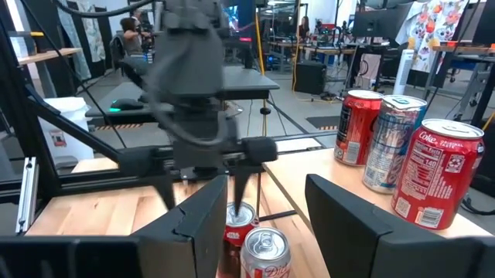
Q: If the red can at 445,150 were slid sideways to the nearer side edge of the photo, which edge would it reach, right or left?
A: Right.
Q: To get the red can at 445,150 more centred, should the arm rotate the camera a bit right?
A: Yes.
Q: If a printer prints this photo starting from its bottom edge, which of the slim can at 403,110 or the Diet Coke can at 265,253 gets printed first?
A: The Diet Coke can.
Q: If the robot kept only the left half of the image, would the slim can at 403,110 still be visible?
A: No.
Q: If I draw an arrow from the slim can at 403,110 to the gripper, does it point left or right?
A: Left.
